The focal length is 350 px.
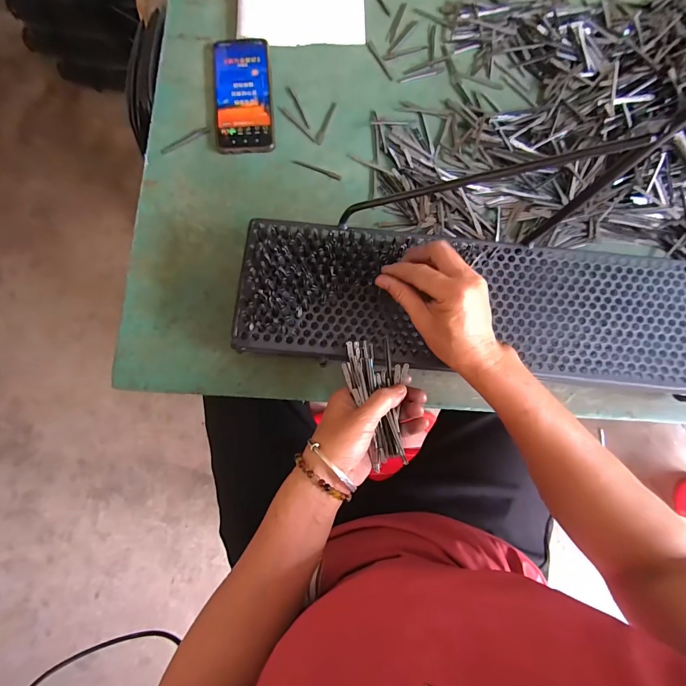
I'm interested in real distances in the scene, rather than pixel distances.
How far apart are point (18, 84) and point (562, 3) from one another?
139.2 cm

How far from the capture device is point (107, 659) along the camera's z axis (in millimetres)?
995

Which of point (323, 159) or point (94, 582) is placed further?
point (94, 582)

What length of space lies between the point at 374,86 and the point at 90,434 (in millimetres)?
1104

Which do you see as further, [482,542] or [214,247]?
[214,247]

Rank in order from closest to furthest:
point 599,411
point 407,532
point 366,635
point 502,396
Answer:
point 366,635, point 502,396, point 407,532, point 599,411

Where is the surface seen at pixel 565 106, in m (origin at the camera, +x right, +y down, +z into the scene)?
(0.304, -0.324, 0.482)

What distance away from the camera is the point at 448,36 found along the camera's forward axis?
1.641 feet

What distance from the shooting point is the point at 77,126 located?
1.104 meters

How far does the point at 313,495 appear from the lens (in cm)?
29.4

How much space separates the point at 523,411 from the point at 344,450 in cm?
15.6

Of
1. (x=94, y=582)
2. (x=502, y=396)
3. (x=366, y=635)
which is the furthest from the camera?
(x=94, y=582)

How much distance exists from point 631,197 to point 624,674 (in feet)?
1.651

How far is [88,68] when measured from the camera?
1.071 meters

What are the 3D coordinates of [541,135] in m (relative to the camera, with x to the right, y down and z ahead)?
(0.265, -0.276, 0.470)

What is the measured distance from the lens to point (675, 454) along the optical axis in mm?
1047

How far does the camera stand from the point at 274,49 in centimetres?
48.7

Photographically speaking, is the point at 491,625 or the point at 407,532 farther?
the point at 407,532

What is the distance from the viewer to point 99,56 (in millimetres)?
1055

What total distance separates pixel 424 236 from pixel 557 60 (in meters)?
0.327

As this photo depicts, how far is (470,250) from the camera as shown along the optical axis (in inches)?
14.80

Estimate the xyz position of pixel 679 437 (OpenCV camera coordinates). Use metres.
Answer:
(1.003, 0.283, 1.052)

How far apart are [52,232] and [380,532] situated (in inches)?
44.61
